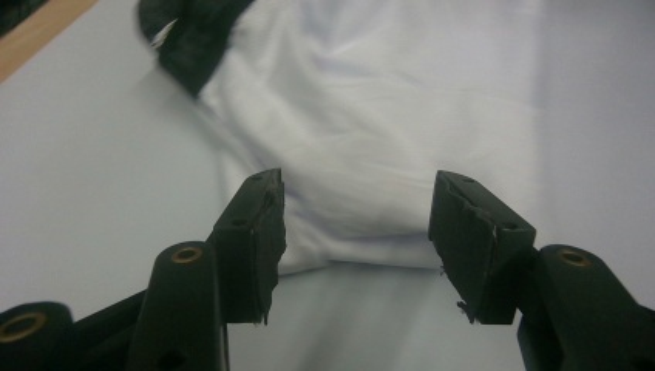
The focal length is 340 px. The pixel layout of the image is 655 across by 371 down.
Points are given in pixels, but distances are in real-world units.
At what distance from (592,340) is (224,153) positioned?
208mm

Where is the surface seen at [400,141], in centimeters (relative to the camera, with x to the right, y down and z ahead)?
(4.5, -2.7, 20.7)

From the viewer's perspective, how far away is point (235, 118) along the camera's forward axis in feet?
0.675

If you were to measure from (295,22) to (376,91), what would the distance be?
0.079 metres

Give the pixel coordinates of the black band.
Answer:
(192, 39)

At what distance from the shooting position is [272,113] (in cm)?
20.7

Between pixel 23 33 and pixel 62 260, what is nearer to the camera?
pixel 62 260

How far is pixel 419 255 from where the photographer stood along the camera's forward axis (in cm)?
17.8

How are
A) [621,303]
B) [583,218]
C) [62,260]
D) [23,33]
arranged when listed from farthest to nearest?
1. [23,33]
2. [62,260]
3. [583,218]
4. [621,303]

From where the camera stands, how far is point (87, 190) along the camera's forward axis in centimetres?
22.4

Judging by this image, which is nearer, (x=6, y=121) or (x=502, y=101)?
(x=502, y=101)

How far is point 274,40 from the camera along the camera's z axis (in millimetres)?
232

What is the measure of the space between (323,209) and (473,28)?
0.178m

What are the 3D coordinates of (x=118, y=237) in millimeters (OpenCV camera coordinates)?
(-130, 32, 206)

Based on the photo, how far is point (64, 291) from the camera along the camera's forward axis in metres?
0.195

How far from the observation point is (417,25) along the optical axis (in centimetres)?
24.6

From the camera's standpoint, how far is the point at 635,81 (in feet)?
0.697

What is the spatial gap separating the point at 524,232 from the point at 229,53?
21.6cm
